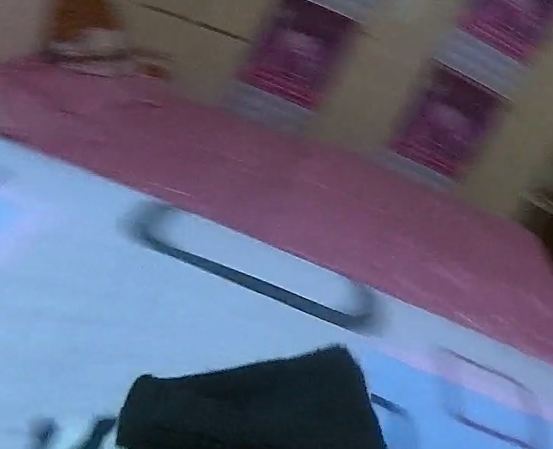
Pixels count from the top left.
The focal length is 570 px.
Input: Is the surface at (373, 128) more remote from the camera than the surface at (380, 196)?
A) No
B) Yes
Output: B
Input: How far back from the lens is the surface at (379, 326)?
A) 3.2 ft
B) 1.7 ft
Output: B
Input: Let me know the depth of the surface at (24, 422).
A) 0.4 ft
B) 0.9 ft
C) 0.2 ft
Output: B
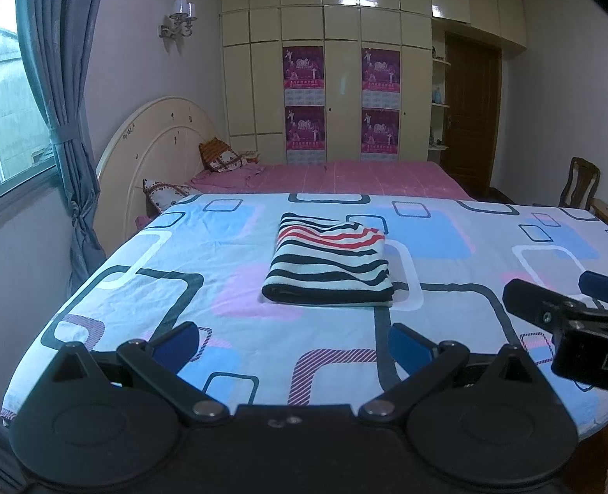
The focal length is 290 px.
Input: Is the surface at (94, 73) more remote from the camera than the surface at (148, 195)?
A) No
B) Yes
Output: A
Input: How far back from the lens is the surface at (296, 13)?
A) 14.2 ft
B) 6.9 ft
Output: B
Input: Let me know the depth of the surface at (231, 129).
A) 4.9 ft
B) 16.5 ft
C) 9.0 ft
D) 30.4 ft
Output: C
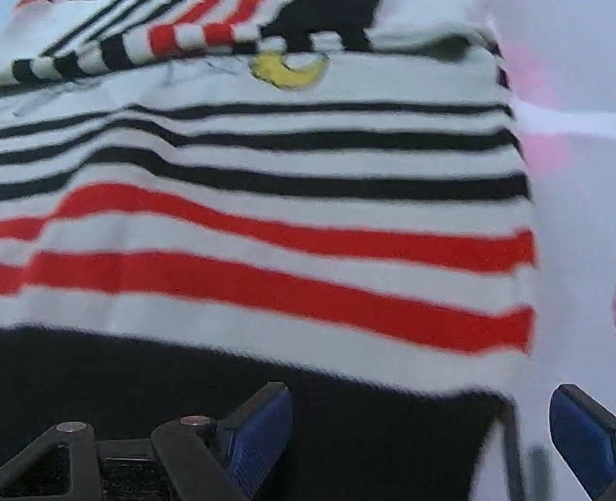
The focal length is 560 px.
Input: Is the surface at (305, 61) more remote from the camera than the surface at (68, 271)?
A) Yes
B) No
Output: A
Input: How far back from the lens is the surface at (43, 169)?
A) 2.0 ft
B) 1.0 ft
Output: B
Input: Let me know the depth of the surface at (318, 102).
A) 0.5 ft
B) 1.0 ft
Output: B
